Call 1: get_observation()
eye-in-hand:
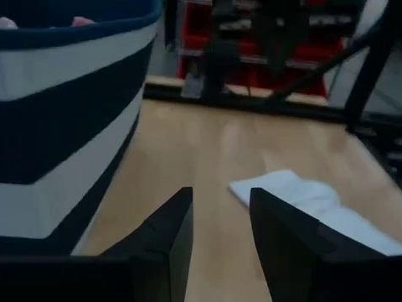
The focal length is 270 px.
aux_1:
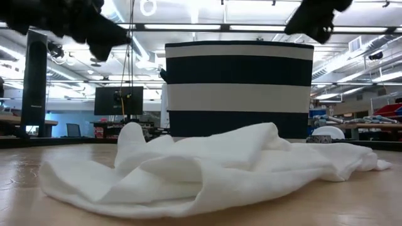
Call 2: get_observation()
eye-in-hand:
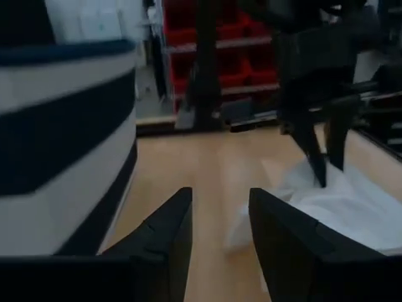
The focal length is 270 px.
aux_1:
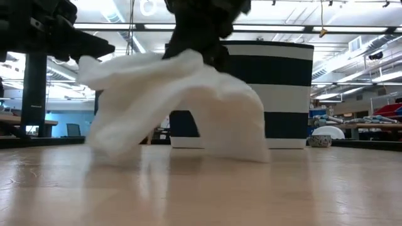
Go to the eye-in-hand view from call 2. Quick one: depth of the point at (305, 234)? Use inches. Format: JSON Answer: {"estimate_in": 2.7}
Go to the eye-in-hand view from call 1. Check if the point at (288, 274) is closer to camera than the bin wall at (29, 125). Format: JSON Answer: {"estimate": true}
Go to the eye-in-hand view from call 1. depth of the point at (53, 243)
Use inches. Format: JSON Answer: {"estimate_in": 9.3}
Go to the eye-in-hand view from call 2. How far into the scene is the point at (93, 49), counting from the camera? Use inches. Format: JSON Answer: {"estimate_in": 9.8}
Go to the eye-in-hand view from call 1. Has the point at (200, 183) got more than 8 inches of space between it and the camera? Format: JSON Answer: {"estimate": true}
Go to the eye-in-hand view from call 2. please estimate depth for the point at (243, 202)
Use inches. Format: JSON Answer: {"estimate_in": 16.6}
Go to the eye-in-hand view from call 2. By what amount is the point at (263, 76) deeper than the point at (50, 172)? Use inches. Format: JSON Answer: {"estimate_in": 69.9}
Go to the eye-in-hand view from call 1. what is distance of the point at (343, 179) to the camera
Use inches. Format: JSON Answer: {"estimate_in": 19.6}
